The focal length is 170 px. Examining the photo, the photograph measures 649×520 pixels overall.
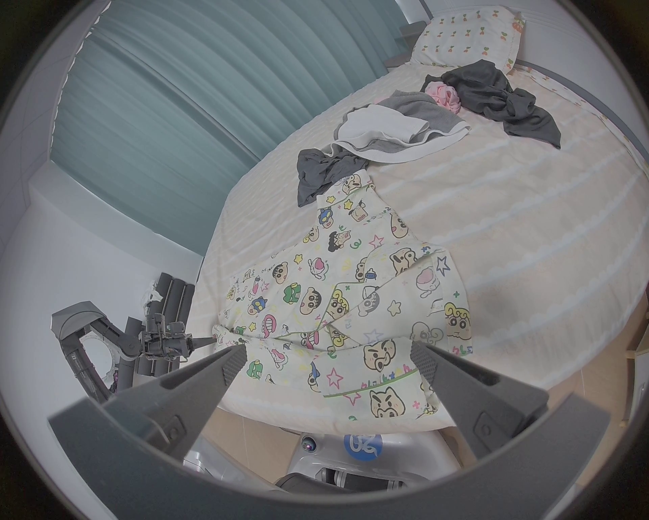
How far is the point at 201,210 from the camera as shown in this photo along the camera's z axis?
5.527 feet

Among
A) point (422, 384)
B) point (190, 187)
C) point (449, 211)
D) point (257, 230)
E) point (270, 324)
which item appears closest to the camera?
point (422, 384)

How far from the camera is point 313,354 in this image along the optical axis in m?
0.249

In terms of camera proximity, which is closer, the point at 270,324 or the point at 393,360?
the point at 393,360

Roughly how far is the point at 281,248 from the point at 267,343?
0.249 metres

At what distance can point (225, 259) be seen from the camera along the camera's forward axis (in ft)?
2.287

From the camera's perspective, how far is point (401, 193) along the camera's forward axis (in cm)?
31.5

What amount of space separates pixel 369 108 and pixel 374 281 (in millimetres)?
457

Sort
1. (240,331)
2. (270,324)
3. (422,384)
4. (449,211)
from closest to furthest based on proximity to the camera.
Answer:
(422,384) < (449,211) < (270,324) < (240,331)

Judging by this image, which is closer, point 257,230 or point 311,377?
point 311,377

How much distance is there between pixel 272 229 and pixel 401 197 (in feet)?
1.319

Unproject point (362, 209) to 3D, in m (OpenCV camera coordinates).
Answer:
(0.075, -0.098, 0.328)

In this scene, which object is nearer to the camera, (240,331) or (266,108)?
(240,331)

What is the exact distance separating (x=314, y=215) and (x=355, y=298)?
26.4 cm

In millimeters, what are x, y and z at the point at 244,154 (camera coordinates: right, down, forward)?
(-698, -921, 1304)

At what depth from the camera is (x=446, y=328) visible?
0.180 m

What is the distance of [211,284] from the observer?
2.243 ft

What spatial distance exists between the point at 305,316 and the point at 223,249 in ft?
2.151

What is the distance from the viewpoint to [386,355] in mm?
179

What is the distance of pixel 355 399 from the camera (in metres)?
0.182

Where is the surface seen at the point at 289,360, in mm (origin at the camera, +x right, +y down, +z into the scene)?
(-62, 181, 287)

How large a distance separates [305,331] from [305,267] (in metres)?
0.137

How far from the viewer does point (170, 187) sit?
53.32 inches
